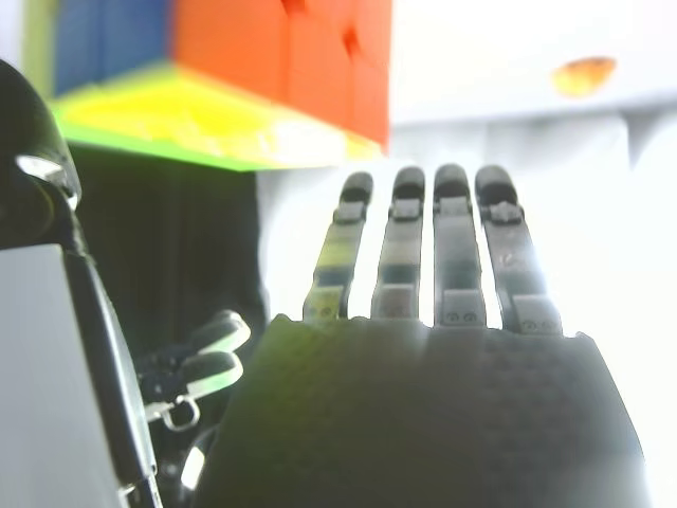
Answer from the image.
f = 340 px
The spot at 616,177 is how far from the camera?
It's roughly 0.347 metres from the lens.
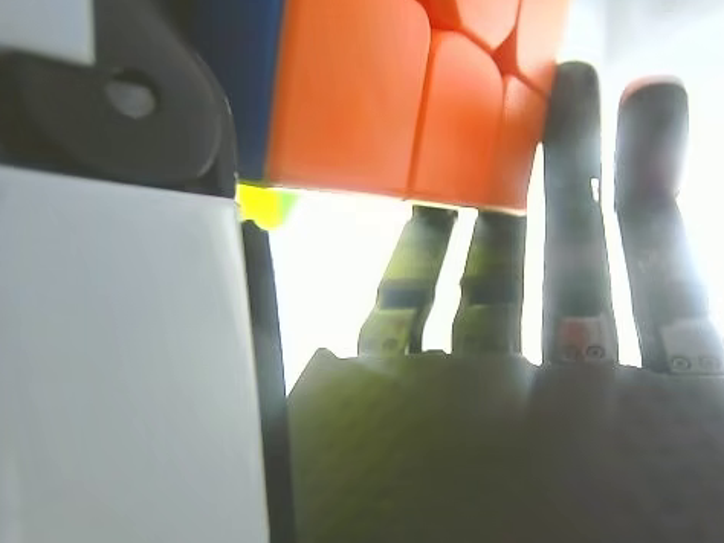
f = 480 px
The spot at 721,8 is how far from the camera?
It's roughly 0.271 metres from the lens.
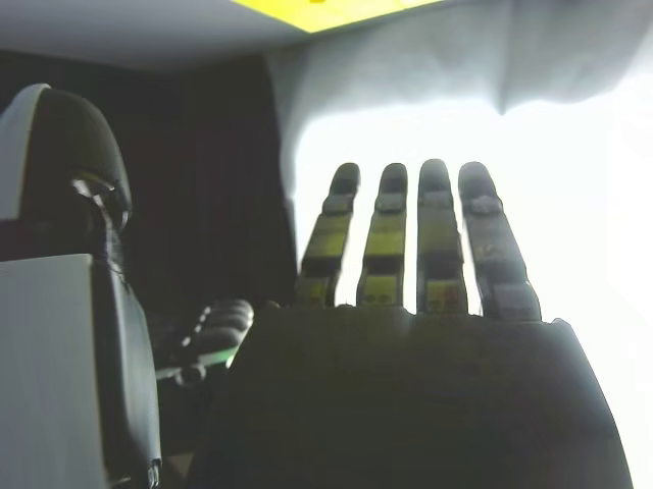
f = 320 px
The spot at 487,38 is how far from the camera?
It's roughly 0.336 metres from the lens.
